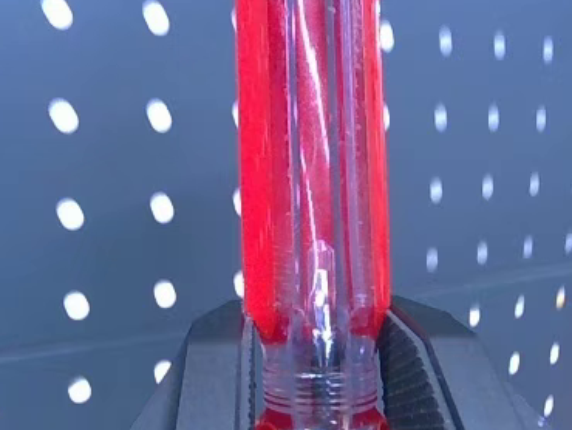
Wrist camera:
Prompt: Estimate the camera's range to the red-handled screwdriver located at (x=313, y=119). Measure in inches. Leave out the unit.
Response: 3.7

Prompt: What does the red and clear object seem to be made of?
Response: It seems to be made of shiny plastic, partly see-through.

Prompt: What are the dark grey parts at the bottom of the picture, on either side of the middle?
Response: Gripper fingers

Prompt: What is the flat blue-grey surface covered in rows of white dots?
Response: It looks like a perforated panel, similar to a pegboard.

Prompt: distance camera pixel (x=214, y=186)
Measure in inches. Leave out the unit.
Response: 6.9

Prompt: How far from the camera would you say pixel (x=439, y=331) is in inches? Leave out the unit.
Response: 3.3

